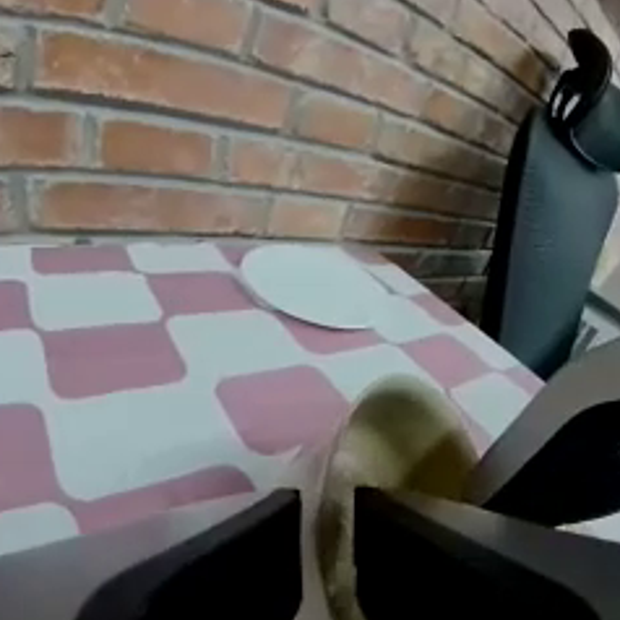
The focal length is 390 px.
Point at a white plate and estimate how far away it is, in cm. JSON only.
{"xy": [321, 287], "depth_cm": 40.3}
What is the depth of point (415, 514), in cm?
8.3
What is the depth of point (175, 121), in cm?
33.3
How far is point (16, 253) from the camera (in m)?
0.29
